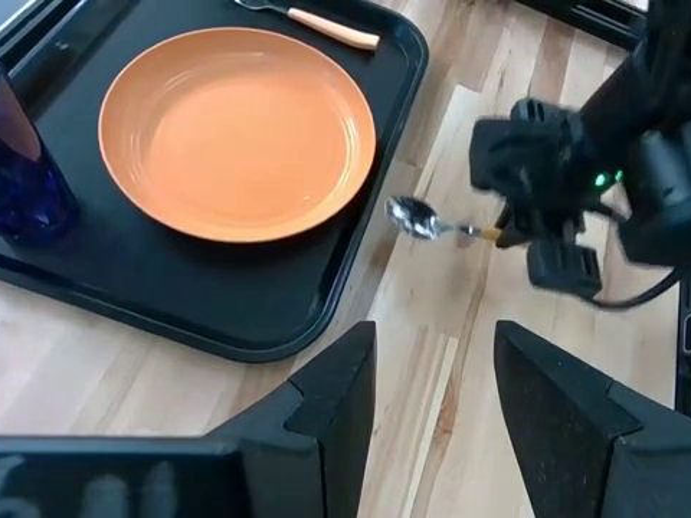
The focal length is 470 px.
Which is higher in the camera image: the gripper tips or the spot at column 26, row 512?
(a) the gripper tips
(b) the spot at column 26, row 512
(a)

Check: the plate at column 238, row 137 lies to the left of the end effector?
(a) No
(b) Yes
(b)

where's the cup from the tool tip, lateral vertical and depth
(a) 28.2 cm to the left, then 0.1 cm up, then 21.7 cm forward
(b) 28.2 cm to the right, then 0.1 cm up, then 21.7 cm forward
(a)

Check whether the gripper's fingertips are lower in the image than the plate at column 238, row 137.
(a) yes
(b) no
(a)

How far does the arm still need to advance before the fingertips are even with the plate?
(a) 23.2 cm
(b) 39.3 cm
(b)

